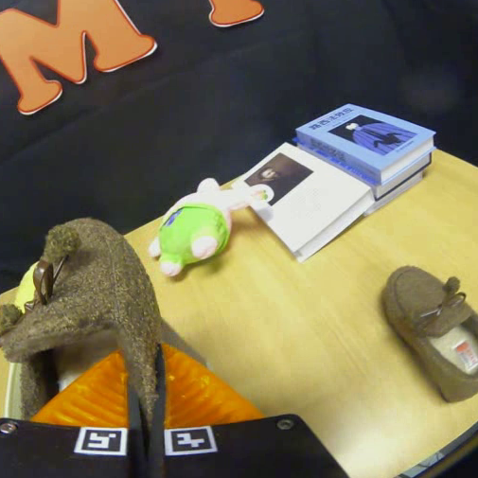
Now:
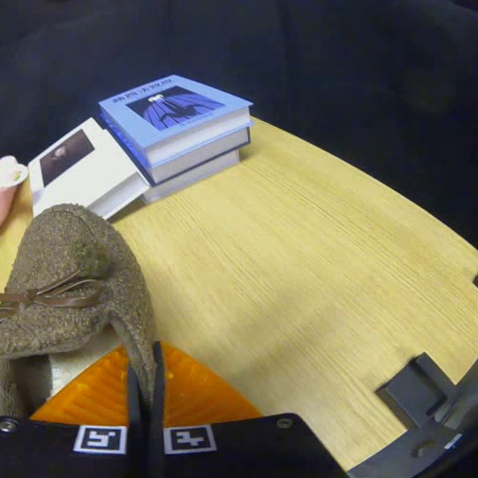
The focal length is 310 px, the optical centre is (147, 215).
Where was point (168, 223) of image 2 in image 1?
[392, 230]
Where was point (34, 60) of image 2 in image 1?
[215, 86]
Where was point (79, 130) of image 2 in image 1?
[279, 153]
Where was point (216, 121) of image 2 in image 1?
[417, 147]
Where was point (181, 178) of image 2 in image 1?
[391, 194]
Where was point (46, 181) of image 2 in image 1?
[273, 200]
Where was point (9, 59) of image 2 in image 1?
[192, 84]
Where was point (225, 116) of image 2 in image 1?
[421, 143]
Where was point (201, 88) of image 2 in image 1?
[384, 117]
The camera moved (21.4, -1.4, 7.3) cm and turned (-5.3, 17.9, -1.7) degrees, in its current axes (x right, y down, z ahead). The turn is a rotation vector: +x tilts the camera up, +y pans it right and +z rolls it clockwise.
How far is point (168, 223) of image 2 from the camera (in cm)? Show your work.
Match in image 1: (392, 230)
Lens distortion: too large to triangulate
Depth ≈ 38.7 cm
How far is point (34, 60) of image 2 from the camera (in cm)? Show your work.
Match in image 1: (215, 86)
Lens distortion: too large to triangulate
Depth ≈ 57.3 cm
